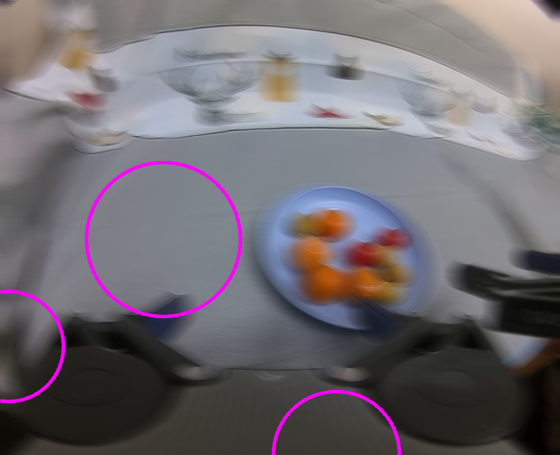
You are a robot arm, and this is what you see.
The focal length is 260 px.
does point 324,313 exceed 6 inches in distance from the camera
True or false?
true
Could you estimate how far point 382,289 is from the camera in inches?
approximately 9.6 inches
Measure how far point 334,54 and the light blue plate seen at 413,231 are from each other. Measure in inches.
approximately 18.9 inches
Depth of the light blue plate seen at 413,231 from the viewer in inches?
approximately 12.0 inches
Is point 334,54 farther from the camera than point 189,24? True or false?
true
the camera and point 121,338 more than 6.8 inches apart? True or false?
false
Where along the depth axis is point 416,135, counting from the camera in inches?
approximately 21.6 inches
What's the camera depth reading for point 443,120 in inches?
approximately 25.7 inches
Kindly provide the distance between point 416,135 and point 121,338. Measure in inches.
approximately 27.0 inches
